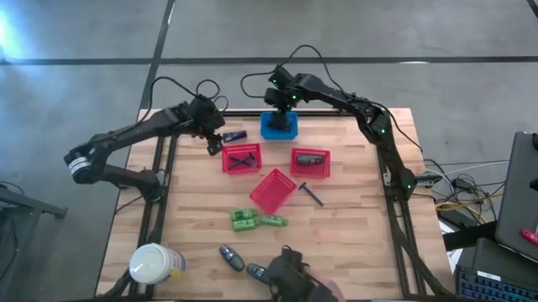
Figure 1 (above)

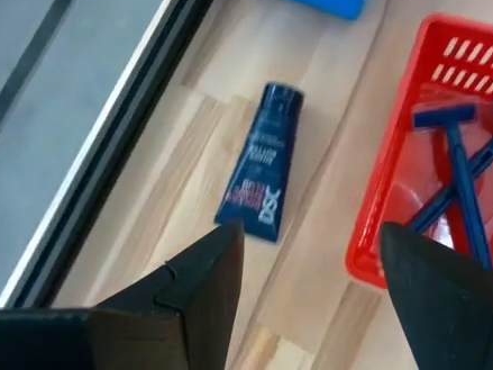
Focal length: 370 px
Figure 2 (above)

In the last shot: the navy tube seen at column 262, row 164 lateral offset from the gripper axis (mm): left 22
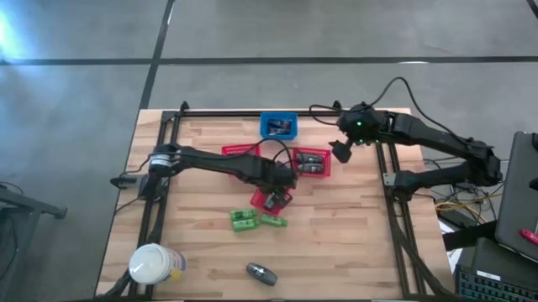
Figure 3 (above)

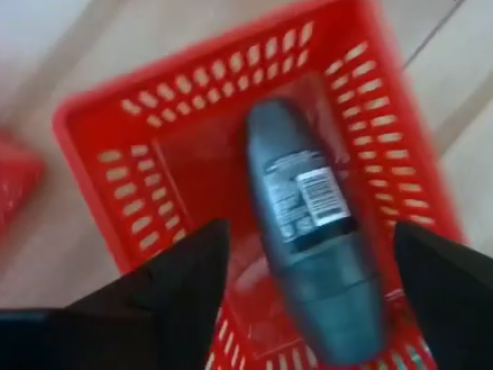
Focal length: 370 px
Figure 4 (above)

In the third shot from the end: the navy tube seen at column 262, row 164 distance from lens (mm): 241
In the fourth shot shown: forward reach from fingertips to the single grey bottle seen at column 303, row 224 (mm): 44
